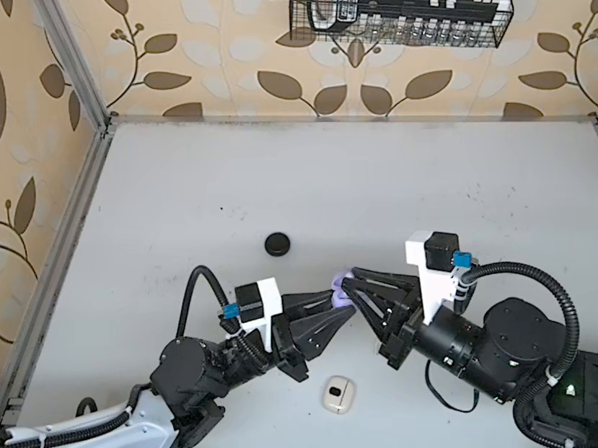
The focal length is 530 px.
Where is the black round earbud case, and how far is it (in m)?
(277, 244), 1.010 m
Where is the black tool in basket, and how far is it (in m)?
(336, 1), 0.852 m
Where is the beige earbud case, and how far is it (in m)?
(338, 395), 0.818 m
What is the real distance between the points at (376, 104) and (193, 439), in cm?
82.6
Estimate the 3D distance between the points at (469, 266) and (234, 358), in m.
0.288
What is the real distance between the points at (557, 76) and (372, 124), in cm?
41.8
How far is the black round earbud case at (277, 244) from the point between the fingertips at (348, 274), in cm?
41.7
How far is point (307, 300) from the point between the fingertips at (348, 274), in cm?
6.4
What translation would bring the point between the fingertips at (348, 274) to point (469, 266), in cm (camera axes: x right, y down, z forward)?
11.3, -2.6, -9.6
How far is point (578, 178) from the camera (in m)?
1.116
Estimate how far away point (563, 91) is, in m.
1.195
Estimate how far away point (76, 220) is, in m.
1.094
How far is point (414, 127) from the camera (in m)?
1.211
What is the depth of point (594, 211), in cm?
106.6
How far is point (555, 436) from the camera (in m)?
0.502
